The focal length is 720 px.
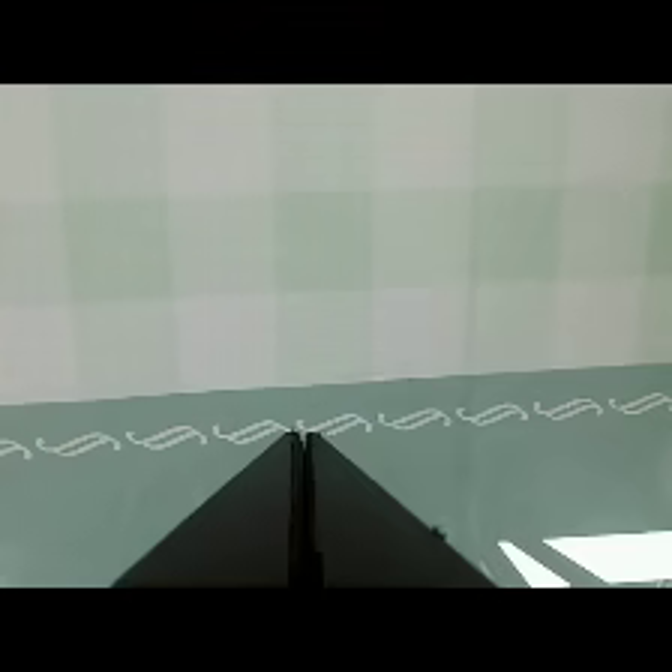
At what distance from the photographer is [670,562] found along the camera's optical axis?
0.354 metres

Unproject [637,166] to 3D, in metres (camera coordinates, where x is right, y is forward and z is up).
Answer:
(0.134, 0.298, 0.075)

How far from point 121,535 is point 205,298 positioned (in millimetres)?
111

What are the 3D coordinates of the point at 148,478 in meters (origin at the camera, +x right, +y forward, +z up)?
(-0.070, 0.307, -0.056)

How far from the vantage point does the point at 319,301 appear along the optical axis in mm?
295

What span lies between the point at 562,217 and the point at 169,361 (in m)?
0.173

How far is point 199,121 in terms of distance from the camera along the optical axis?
27.0cm

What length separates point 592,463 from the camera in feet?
1.094

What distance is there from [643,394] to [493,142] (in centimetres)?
13.5

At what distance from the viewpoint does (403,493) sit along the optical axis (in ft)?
1.066

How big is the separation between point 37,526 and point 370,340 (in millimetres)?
162

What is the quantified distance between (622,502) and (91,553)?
0.245m

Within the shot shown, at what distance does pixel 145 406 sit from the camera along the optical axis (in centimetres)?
29.8

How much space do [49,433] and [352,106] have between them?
17.8 centimetres

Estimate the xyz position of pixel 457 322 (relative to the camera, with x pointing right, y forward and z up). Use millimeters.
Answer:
(61, 306, 11)

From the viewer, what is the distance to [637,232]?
0.306 meters

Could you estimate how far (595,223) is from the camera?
11.90 inches

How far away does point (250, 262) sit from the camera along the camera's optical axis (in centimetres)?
28.7
